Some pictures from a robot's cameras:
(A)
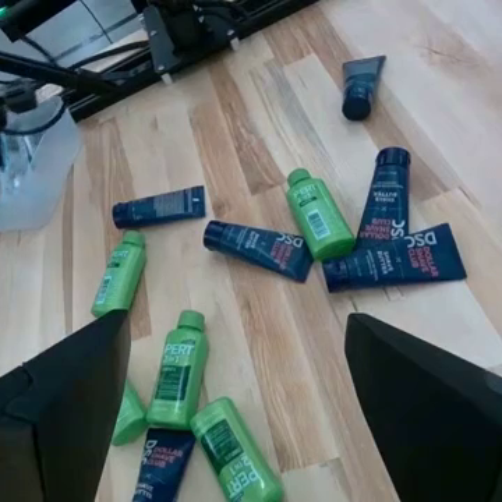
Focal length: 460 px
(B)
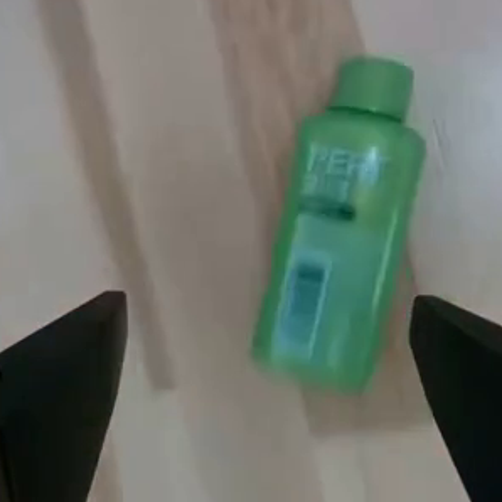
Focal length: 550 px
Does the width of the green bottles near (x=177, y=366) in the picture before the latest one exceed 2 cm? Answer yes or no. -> yes
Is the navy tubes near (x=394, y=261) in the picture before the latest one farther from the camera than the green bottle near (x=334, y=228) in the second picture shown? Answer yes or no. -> yes
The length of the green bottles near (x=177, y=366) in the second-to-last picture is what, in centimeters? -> 10.0 cm
